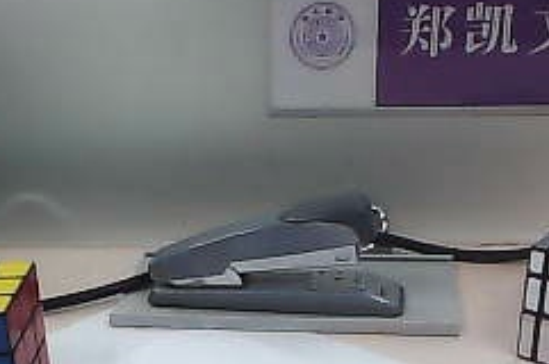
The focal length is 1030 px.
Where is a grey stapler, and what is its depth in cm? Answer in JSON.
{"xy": [288, 262], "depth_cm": 53.7}
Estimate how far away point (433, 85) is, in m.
0.575
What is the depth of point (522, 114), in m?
0.578
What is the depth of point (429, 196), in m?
0.610
